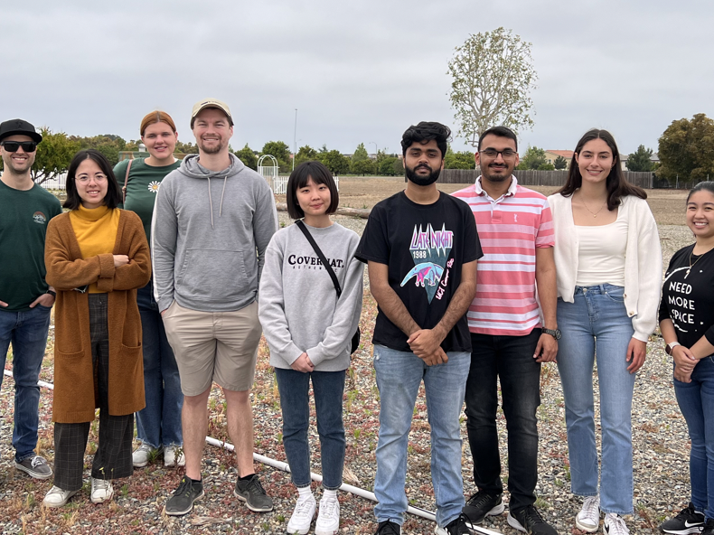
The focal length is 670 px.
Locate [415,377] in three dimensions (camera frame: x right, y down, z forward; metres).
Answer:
(0.30, 0.57, 3.50)

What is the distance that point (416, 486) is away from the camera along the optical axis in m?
4.43

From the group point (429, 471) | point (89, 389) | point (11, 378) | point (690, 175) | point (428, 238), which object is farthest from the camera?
point (690, 175)

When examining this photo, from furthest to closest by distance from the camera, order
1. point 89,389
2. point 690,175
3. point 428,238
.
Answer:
point 690,175
point 89,389
point 428,238

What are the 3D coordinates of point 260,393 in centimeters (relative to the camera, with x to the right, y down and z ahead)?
(-89, 117, 631)

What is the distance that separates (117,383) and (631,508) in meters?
2.96

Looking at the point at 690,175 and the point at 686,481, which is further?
the point at 690,175

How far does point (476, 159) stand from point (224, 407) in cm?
351

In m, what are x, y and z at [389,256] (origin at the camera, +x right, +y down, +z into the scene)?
(0.16, -0.06, 3.41)

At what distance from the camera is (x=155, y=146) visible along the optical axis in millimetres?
4340

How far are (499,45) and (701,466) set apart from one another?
29.2m

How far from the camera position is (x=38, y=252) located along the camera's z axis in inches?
168

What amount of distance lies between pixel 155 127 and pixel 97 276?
1110mm

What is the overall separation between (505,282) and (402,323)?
23.8 inches

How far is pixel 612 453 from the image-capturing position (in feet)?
11.7

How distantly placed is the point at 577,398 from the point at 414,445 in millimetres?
1850

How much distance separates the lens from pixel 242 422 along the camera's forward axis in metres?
3.96

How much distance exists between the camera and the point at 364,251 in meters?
3.37

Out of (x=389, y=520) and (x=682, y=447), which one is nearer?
(x=389, y=520)

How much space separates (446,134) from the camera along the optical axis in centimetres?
331

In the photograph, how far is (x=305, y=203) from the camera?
355 centimetres

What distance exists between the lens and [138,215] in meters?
4.29
